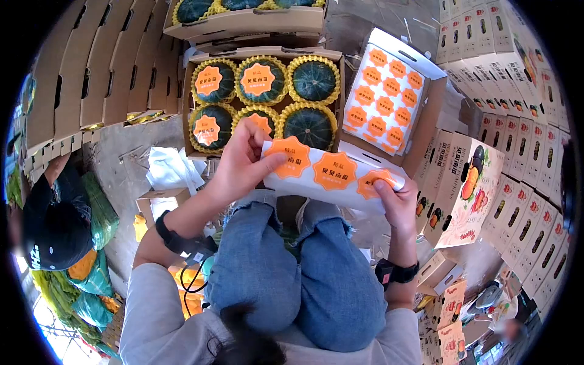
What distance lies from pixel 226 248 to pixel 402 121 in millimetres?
545

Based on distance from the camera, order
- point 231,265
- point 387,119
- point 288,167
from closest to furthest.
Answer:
1. point 231,265
2. point 288,167
3. point 387,119

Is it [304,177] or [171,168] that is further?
[171,168]

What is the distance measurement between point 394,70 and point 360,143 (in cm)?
25.4

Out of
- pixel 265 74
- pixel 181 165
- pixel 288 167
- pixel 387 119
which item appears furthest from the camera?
pixel 181 165

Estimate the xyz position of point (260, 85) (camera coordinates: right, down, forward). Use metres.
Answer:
(-0.052, -0.182, 0.292)

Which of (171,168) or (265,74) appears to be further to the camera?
(171,168)

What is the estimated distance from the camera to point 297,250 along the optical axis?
0.39 metres

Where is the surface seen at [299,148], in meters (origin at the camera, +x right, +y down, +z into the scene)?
(0.013, -0.051, 0.237)

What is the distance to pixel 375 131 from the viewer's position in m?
0.48

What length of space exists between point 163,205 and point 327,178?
2.080 feet

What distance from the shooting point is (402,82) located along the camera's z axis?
40.7 centimetres

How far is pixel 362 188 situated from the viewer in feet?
0.85

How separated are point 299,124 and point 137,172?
2.454ft

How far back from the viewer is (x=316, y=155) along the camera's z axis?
0.793 feet

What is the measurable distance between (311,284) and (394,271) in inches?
6.82

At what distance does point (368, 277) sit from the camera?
0.21 m

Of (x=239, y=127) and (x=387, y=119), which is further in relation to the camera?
(x=387, y=119)

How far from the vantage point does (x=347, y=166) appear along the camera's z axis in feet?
0.78

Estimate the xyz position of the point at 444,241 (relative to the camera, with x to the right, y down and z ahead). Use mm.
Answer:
(417, 144, 357)

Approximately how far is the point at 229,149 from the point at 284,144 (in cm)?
7.0

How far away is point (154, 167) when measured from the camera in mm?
587

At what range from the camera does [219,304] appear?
171 mm
